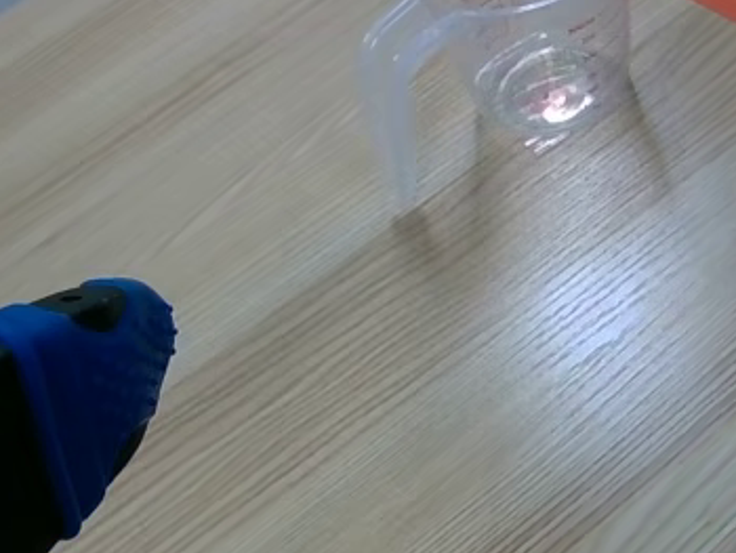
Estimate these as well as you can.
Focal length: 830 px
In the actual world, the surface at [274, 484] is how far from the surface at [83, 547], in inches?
3.3 in

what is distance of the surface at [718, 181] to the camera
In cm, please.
33.4 cm

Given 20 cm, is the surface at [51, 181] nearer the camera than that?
nope

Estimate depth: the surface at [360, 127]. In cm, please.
42.5 cm

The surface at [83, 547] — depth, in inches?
13.4 in

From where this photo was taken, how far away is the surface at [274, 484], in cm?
32.7 cm

